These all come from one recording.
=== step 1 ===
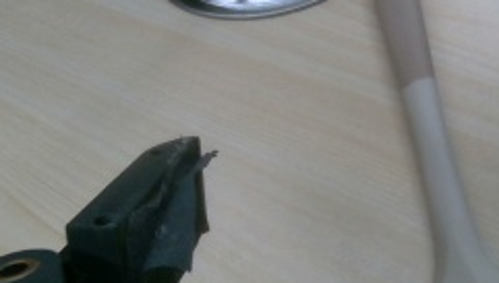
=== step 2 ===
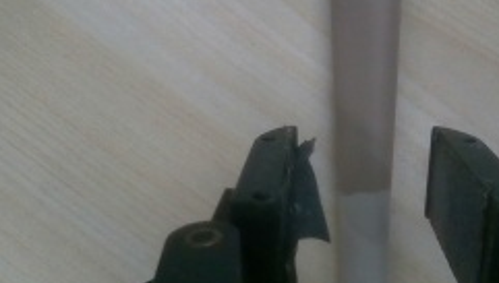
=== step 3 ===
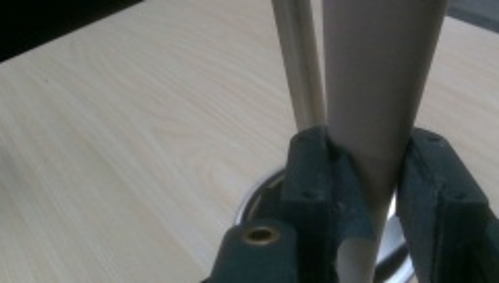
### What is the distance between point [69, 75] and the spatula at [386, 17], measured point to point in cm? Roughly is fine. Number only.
56

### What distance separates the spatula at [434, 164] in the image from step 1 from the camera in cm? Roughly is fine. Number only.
17

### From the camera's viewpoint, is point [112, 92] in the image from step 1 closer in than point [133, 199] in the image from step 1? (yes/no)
no

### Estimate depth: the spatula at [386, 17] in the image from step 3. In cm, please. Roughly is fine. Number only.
7

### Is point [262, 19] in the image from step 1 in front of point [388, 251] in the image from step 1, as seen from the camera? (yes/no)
no

